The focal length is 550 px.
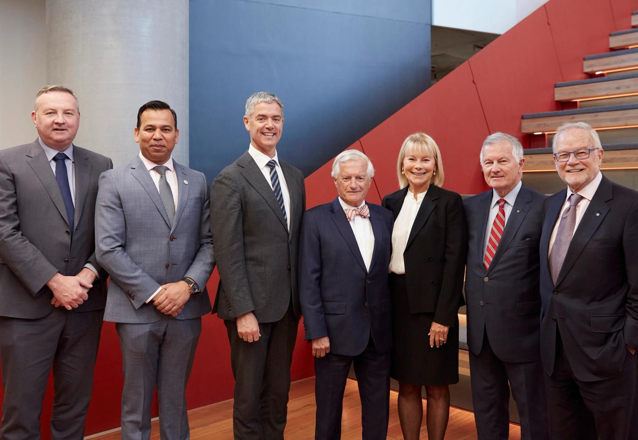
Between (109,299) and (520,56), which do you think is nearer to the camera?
(109,299)

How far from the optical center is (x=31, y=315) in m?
2.21

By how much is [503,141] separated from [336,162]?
2.35 ft

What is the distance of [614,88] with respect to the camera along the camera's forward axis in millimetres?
4820

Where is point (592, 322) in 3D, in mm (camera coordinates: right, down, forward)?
(973, 364, 1970)

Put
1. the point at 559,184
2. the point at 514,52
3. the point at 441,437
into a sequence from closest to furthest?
the point at 441,437 → the point at 559,184 → the point at 514,52

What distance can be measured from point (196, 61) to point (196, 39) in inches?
6.7

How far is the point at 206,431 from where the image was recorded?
9.98 ft

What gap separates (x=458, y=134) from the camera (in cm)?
470

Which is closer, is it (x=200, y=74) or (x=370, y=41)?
(x=200, y=74)

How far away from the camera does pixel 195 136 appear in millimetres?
4496

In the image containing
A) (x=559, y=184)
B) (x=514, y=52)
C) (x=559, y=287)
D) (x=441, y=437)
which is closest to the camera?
(x=559, y=287)

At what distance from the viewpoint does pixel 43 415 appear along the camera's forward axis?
2.78 metres

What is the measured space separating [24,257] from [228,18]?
3.09 metres

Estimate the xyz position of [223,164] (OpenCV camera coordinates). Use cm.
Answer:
(-79, -46, 462)

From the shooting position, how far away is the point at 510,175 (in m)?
2.33

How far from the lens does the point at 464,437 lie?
2.96 m

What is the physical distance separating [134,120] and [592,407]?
3.03 metres

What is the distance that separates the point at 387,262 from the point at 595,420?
3.23 ft

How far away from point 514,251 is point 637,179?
228 cm

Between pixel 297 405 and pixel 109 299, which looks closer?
pixel 109 299

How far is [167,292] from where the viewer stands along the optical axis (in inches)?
86.0

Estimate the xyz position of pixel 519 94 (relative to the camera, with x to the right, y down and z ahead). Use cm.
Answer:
(185, -115, 510)
